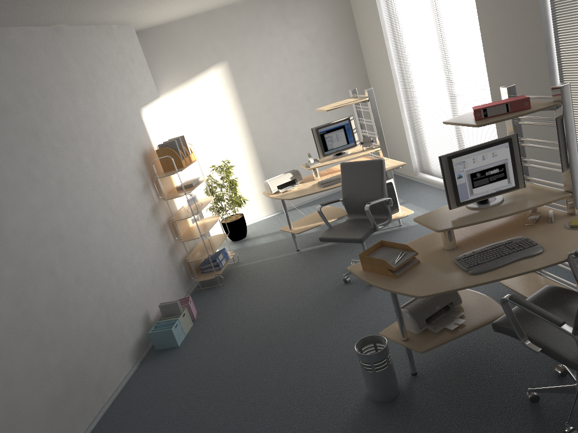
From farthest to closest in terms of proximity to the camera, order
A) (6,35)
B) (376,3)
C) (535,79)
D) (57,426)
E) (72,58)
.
(376,3) > (72,58) > (535,79) > (6,35) > (57,426)

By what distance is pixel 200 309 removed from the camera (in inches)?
206

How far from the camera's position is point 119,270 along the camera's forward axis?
4.58m

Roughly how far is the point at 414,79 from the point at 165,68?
10.9 ft

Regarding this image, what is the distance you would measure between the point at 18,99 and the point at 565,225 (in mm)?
3969

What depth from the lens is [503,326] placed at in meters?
2.67

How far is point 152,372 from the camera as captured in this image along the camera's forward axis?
4342mm

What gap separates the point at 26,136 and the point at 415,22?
14.3ft

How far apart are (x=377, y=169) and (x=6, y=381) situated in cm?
336

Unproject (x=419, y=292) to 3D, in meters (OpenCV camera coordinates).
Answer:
(0.75, 0.44, 2.87)

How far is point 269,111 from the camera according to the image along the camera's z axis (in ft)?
23.6

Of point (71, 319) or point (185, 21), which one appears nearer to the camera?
point (71, 319)

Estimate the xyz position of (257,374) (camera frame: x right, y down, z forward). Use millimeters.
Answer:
(-242, 1218, 3864)

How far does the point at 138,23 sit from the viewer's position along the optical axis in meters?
5.85

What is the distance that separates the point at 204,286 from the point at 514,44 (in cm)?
402

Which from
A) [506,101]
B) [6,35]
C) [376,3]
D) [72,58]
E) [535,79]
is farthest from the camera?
[376,3]

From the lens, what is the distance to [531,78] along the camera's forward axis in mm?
4329

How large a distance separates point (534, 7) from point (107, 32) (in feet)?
13.3

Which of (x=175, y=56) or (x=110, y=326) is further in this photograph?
(x=175, y=56)

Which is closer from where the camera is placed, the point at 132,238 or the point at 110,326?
the point at 110,326

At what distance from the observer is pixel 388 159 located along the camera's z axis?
577cm

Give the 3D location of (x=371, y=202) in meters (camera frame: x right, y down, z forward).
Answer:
(0.73, -0.12, 4.40)

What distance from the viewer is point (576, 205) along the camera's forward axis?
317cm
